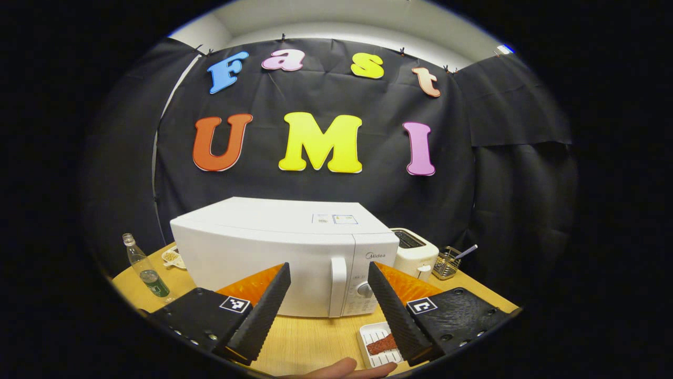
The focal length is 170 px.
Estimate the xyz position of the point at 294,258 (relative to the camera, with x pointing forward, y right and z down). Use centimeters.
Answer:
(21.0, -5.4, 10.3)

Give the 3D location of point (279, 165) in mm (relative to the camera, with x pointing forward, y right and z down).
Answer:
(642, -217, -124)

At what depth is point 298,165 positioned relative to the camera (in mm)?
655

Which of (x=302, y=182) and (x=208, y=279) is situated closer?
(x=208, y=279)

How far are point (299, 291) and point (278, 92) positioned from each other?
2.709 feet

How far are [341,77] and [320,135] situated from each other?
39.1 centimetres

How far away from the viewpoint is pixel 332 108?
26.16 inches

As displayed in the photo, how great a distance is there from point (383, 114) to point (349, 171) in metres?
0.360

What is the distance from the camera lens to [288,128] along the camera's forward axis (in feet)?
2.095

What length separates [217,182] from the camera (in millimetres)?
586

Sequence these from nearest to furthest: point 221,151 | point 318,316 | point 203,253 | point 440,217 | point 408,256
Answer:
point 203,253 < point 318,316 < point 408,256 < point 221,151 < point 440,217

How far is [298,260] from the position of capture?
21.1cm

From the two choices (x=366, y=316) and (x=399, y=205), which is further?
(x=399, y=205)

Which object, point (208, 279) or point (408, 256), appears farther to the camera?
point (408, 256)

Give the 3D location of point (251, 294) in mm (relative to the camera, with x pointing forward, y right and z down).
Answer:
(81, -55, 77)

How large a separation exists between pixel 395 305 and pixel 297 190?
24.56 inches

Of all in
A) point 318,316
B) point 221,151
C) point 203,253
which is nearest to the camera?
point 203,253

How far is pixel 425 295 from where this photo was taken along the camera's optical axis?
7.7cm

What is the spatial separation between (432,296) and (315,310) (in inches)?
10.33

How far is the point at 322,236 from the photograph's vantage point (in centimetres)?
22.8

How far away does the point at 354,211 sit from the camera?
390 millimetres

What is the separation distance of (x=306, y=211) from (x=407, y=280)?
287 millimetres

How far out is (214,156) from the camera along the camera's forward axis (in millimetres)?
573
